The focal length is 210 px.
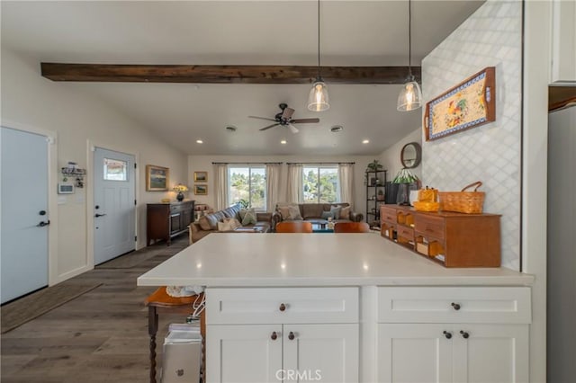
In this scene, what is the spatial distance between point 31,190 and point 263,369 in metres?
3.57

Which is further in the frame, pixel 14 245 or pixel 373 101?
pixel 373 101

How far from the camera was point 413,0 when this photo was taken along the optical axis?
178 cm

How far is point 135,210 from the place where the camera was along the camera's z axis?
4570 mm

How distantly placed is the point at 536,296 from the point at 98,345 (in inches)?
117

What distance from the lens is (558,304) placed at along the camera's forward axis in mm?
1009

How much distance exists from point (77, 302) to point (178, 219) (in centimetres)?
311

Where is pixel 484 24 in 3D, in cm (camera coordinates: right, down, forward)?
(107, -91, 116)

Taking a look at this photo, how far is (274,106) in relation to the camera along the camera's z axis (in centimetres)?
410

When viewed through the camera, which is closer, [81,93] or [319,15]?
[319,15]

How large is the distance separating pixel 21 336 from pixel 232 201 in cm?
541

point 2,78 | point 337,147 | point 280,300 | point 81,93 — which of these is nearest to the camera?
point 280,300

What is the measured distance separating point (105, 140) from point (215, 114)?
197 cm

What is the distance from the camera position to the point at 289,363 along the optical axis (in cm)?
97

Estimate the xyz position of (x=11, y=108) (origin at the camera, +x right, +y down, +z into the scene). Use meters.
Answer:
(-3.19, -0.96, 2.45)

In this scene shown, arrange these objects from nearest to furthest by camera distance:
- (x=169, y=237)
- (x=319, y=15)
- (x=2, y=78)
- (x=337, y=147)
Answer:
(x=319, y=15), (x=2, y=78), (x=169, y=237), (x=337, y=147)

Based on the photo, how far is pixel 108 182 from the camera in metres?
3.89

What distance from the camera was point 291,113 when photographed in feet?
11.6

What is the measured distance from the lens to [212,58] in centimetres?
278

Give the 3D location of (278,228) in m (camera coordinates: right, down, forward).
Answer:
(-0.10, 0.40, 2.26)

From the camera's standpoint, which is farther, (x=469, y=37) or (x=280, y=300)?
(x=469, y=37)

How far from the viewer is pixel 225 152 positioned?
267 inches

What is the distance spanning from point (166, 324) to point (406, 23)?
3.75 meters
